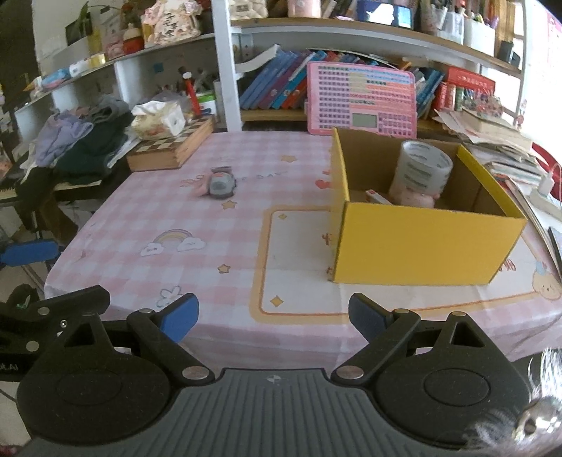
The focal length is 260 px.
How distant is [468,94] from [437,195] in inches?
26.29

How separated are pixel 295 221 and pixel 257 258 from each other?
0.093m

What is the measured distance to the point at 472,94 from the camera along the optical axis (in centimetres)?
60.0

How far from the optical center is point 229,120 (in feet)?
2.337

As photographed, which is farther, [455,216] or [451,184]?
[451,184]

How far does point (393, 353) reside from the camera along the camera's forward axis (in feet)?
0.202

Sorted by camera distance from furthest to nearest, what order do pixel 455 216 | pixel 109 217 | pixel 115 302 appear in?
1. pixel 109 217
2. pixel 115 302
3. pixel 455 216

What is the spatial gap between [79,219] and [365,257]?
2.787 ft

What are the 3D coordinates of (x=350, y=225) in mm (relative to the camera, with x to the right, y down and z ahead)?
(77, -8, 248)

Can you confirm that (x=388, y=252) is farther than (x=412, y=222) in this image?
Yes

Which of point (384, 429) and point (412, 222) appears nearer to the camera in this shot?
point (384, 429)

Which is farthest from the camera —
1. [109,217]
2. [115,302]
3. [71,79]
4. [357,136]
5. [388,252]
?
[71,79]

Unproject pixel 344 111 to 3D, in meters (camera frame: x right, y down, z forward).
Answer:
(0.201, -0.337, 0.646)

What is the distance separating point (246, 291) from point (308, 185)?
0.253m

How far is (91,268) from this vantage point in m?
0.347

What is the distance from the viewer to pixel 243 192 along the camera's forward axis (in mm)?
473

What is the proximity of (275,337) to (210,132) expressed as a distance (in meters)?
0.647

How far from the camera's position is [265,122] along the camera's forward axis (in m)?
0.752

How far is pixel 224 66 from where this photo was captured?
603 mm

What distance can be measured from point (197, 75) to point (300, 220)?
27.27 inches

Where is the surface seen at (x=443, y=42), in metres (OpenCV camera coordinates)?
(0.469, -0.525, 0.452)

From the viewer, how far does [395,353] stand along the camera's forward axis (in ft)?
0.204

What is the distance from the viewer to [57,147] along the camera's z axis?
22.18 inches
